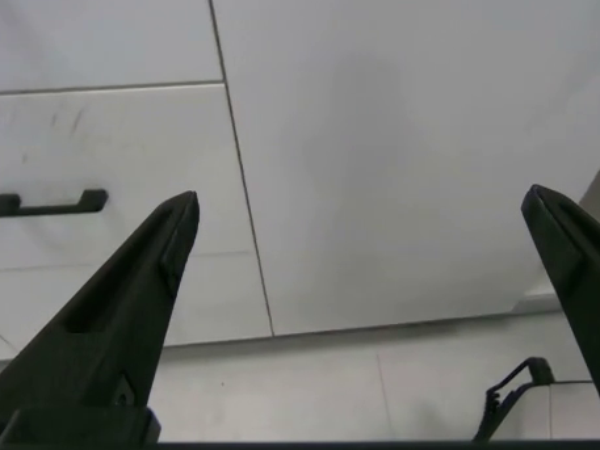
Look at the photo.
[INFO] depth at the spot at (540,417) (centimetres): 63.0
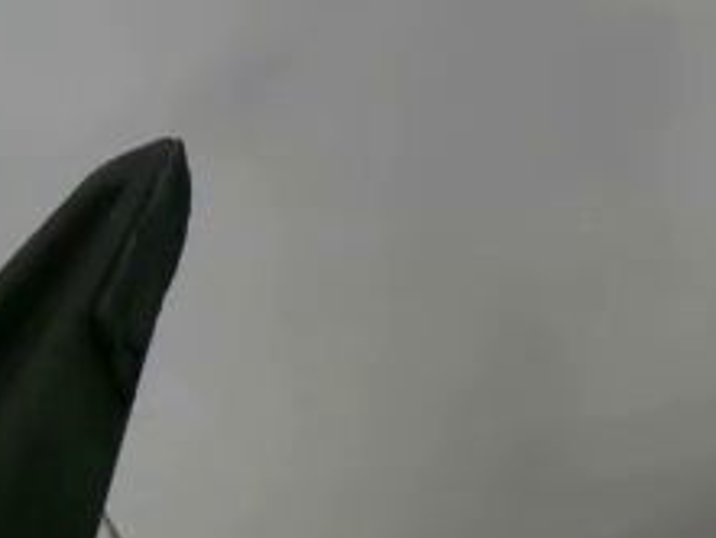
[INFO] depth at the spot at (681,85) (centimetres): 27.4
